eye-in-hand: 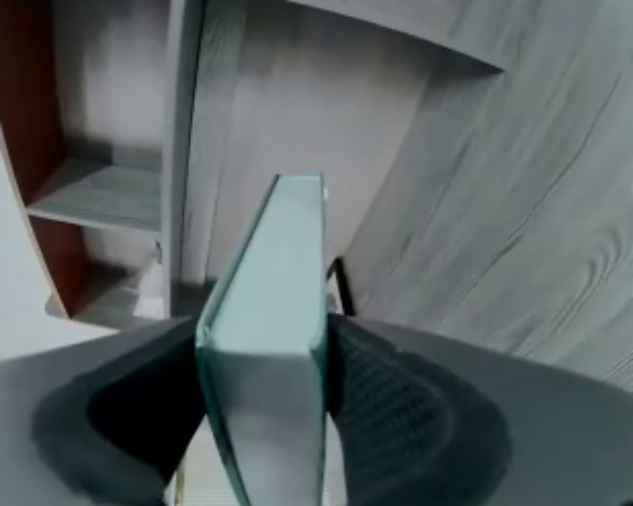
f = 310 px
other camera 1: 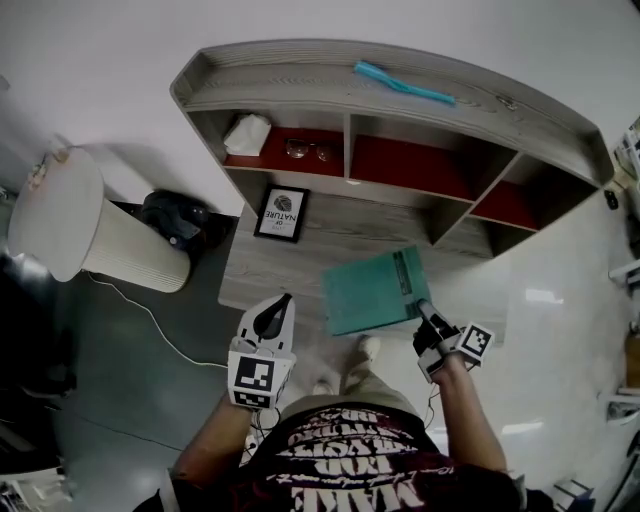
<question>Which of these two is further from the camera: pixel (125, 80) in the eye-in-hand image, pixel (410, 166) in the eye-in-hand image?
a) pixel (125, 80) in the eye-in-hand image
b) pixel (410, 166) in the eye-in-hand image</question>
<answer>b) pixel (410, 166) in the eye-in-hand image</answer>
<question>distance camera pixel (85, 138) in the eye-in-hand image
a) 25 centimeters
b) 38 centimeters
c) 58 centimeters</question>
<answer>b) 38 centimeters</answer>
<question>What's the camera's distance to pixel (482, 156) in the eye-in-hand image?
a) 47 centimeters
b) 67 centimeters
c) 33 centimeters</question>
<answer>c) 33 centimeters</answer>
